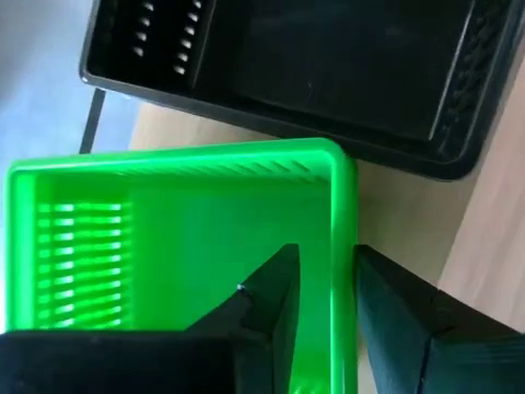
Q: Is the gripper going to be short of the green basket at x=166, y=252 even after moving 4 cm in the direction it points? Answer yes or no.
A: Yes
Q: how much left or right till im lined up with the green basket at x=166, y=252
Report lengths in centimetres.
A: Left 8.8 cm
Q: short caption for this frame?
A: Gripper straddling a basket wall
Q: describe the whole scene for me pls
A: A bright green plastic basket and a black plastic tray sit next to each other on a light wood-look surface. Dark gripper fingers come in from the bottom, one on each side of the basket's right wall. A grey-blue area shows at the top left.
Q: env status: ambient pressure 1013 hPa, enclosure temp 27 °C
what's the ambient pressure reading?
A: 1013 hPa
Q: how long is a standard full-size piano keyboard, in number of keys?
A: 88 keys
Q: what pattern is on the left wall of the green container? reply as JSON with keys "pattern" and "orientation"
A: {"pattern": "rows of slots", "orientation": "roughly horizontal"}
